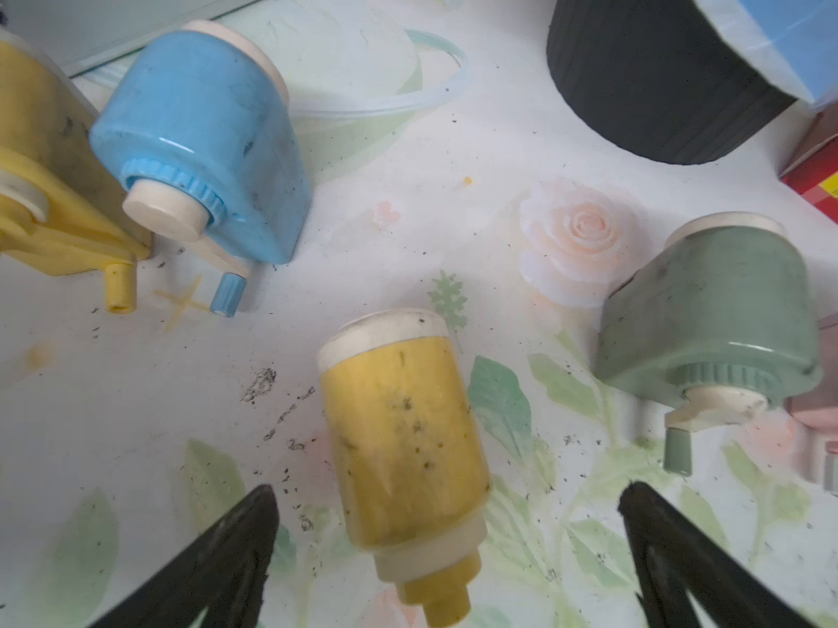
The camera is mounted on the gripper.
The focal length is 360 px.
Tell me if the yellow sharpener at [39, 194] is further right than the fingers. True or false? False
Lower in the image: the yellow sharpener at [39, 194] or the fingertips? The fingertips
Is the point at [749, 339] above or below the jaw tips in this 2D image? Above
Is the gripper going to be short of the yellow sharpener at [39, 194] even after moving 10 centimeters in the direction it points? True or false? False
